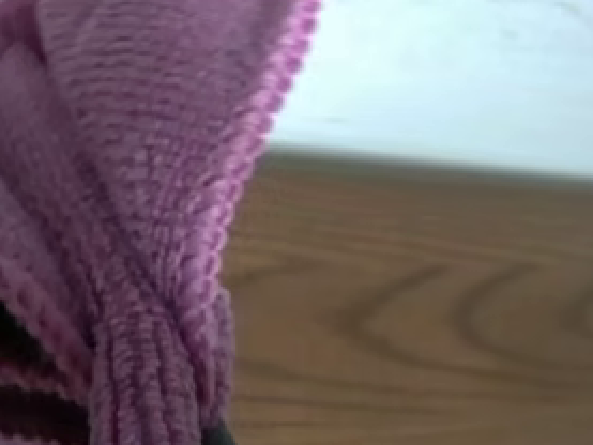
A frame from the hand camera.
Q: How far is the surface at <414, 161> from me, looking through this camera?
a) 550 millimeters
b) 364 millimeters
A: a)
Q: depth from camera for the surface at <442, 78>
a) 718 millimeters
b) 471 millimeters
c) 1093 millimeters
d) 309 millimeters
A: b)
Q: What's the distance from my viewpoint to the surface at <328, 50>?
a) 806 millimeters
b) 415 millimeters
c) 1566 millimeters
A: b)
Q: distance from camera to the surface at <360, 279>?
a) 856 millimeters
b) 466 millimeters
c) 1573 millimeters
A: b)
Q: Tell me how far into the scene the surface at <350, 176> sits, measured from the camera.
a) 235 millimeters
b) 341 millimeters
c) 496 millimeters
A: c)
Q: Check whether the distance from the camera to the surface at <367, 255> is below 200 millimeters.
a) Yes
b) No
A: b)
Q: distance camera the surface at <521, 82>
a) 843 millimeters
b) 497 millimeters
c) 293 millimeters
d) 1430 millimeters
A: b)
Q: Calculate the distance from the surface at <521, 82> to the surface at <328, 50>.
a) 37 millimeters
b) 152 millimeters
c) 307 millimeters
d) 76 millimeters
A: b)
